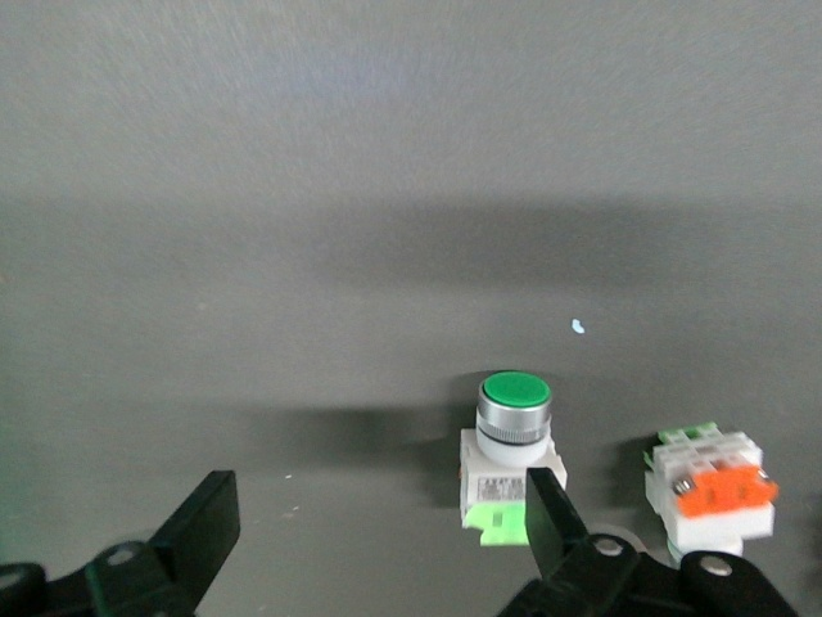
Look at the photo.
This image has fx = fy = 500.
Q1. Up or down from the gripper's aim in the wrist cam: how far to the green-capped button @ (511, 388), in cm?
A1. 3.2cm up relative to the gripper axis.

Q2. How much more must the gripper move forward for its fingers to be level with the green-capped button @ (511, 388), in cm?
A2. About 2.5cm, forward only.

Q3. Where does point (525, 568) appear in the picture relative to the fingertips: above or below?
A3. In the picture, point (525, 568) is below the fingertips.

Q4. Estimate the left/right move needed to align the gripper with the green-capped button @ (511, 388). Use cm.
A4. 4.7cm to the right, more or less.

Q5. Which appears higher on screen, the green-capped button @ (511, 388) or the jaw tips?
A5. In the 2D image, the green-capped button @ (511, 388) appears higher than the jaw tips.

